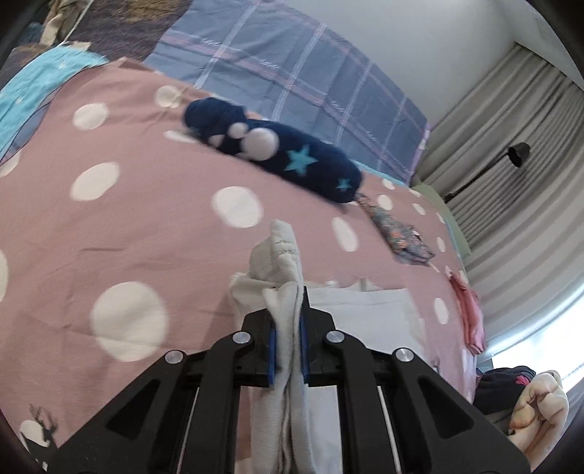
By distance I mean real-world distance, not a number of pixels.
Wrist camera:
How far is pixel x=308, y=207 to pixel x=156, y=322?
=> approximately 291mm
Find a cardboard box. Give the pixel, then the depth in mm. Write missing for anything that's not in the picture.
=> missing
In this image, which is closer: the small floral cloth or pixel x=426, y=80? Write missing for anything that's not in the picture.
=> the small floral cloth
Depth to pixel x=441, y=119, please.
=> approximately 1237mm
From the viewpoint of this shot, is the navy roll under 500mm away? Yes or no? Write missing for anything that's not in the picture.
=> yes
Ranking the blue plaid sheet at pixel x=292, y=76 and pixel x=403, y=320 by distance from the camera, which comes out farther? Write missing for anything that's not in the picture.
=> the blue plaid sheet at pixel x=292, y=76
